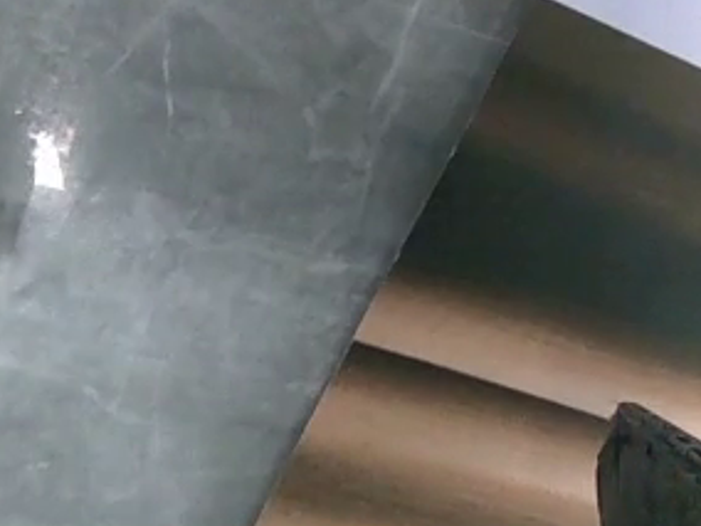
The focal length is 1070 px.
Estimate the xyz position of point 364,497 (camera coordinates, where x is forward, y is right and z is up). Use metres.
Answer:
(0.207, 0.003, -0.046)

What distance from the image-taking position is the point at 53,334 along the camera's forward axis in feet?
0.597

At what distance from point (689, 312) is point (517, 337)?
0.033 metres

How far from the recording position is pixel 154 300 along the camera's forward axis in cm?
18.2

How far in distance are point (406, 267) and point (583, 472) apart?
0.061m

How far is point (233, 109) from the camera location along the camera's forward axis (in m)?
0.168

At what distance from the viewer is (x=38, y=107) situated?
0.163 metres

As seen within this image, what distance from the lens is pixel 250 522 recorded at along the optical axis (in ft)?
0.684

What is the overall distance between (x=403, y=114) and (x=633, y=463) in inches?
2.66

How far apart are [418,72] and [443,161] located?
0.053 ft

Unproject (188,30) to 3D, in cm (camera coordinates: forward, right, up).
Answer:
(16.1, -2.4, 3.5)

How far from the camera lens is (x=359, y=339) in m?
0.190

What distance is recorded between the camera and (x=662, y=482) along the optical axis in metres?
0.122

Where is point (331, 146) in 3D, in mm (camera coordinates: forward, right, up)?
(173, -3, 19)

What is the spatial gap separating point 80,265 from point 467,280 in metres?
0.066

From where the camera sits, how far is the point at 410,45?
6.56 inches

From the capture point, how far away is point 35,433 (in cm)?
19.2

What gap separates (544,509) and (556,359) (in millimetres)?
36
